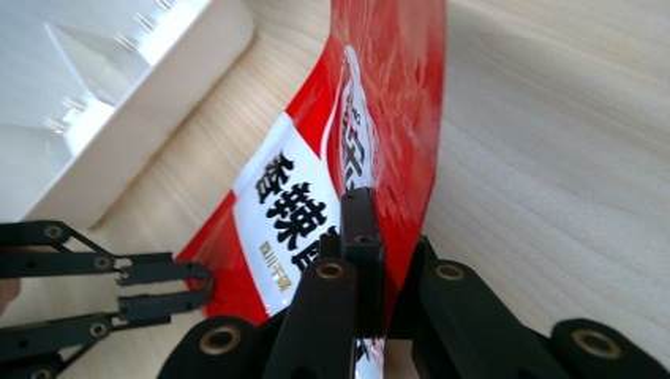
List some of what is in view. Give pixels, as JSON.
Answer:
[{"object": "bag", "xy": [291, 196]}]

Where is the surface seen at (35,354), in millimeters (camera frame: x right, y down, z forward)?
(-121, 67, 138)

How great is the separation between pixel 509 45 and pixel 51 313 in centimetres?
36.4

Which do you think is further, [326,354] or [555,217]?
[555,217]

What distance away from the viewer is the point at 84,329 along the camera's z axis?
14.7cm

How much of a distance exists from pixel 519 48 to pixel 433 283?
16.8cm

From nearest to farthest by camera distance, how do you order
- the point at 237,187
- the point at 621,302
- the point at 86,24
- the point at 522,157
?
the point at 621,302
the point at 522,157
the point at 237,187
the point at 86,24

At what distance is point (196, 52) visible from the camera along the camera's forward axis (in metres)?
0.231

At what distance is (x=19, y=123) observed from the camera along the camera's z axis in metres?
0.300

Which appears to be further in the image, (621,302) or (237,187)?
(237,187)

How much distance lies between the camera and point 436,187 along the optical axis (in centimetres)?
17.6

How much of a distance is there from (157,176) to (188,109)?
0.184ft

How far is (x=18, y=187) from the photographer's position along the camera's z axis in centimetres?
27.5

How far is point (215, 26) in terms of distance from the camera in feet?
0.749

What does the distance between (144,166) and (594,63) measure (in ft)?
0.978

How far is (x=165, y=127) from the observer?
252 mm

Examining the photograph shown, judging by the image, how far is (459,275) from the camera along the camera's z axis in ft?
0.232

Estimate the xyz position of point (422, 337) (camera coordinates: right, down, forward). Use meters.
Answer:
(0.019, 0.031, 0.071)
